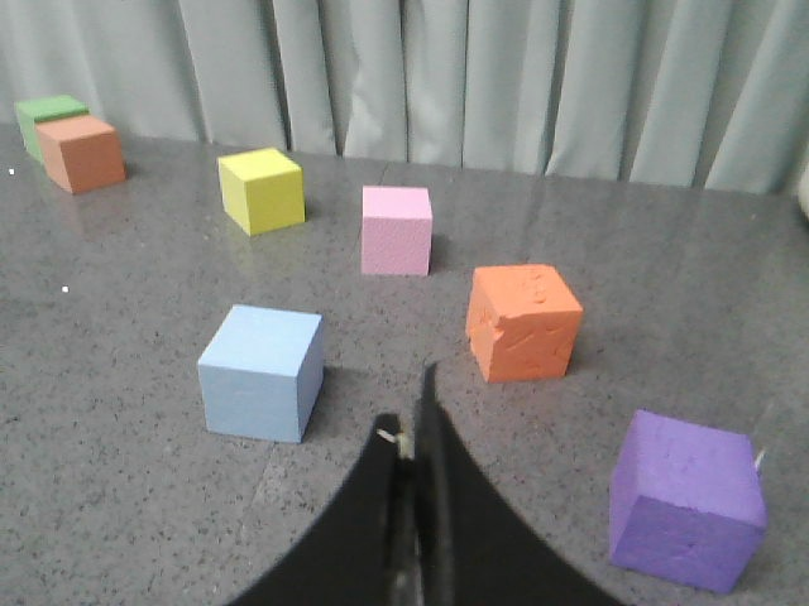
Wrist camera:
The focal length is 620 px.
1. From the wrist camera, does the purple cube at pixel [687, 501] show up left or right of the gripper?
I'm going with right.
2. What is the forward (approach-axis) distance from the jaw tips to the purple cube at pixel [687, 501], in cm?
14.5 centimeters.
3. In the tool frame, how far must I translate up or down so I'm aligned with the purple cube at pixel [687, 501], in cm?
You'd move 12.7 centimeters down.
